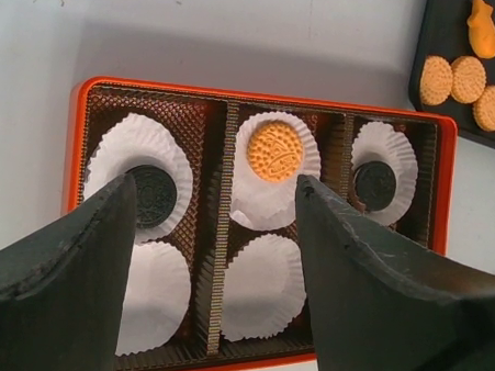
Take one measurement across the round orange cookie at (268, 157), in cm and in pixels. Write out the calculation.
Physical size ≈ 4.9 cm
Edges: (254, 172), (295, 131)
Size in pixels = √((295 - 254)² + (172 - 131)²) = 58 px
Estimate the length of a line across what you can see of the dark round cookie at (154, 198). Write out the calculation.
Physical size ≈ 4.5 cm
Edges: (149, 165), (159, 223)
Size in pixels = √((159 - 149)² + (223 - 165)²) = 59 px
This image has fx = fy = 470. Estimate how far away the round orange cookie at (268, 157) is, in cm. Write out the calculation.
Depth = focal length · physical size / size in pixels = 470 · 4.9 / 58 = 39.7 cm
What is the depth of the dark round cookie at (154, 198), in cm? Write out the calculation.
Depth = focal length · physical size / size in pixels = 470 · 4.5 / 59 = 35.8 cm
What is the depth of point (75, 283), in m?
0.084
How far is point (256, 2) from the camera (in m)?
0.393
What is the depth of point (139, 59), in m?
0.356
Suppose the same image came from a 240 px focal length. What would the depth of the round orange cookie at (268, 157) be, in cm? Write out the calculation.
Depth = focal length · physical size / size in pixels = 240 · 4.9 / 58 = 20.3 cm
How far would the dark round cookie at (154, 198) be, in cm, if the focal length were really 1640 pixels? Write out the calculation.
Depth = focal length · physical size / size in pixels = 1640 · 4.5 / 59 = 125.1 cm
